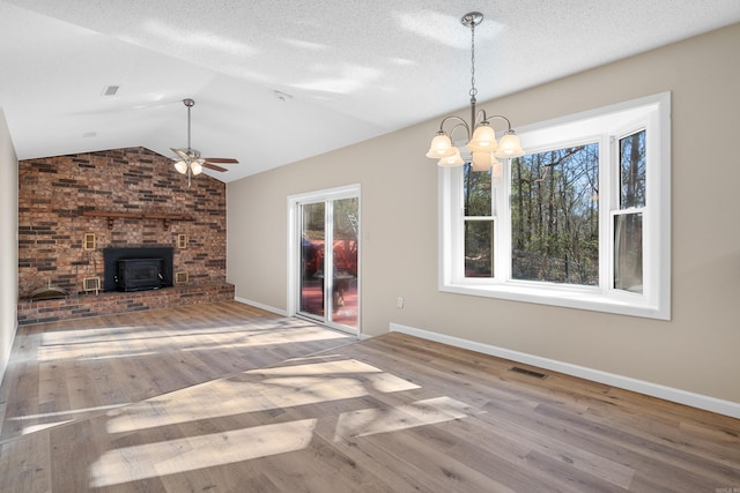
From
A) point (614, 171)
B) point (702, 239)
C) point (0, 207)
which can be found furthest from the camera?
point (0, 207)

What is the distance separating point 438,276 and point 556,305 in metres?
1.19

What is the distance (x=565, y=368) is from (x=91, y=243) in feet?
24.8

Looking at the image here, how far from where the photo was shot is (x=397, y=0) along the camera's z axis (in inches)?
80.1

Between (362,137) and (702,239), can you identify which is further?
(362,137)

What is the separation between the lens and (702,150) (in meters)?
2.39

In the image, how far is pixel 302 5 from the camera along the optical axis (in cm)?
207

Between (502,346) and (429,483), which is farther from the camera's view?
(502,346)

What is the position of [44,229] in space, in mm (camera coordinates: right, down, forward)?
(-5420, -289, 6262)

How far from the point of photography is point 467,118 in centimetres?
368

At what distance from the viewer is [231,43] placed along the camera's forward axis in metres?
2.51

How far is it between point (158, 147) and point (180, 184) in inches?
35.7

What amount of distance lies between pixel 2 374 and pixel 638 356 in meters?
5.47

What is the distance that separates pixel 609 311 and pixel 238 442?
105 inches

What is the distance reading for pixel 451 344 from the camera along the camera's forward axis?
3.81 m

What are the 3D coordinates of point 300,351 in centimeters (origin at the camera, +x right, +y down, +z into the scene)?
(-82, 124, 443)

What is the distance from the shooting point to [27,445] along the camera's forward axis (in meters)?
2.06

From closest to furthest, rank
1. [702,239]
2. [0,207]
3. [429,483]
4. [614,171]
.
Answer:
[429,483]
[702,239]
[614,171]
[0,207]

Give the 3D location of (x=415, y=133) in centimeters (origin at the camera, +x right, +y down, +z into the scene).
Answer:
(50, -125, 413)

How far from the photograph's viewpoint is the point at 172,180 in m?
7.61

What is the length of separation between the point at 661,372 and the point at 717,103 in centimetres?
177

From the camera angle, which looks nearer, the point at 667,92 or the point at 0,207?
the point at 667,92

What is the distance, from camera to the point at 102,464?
187 centimetres
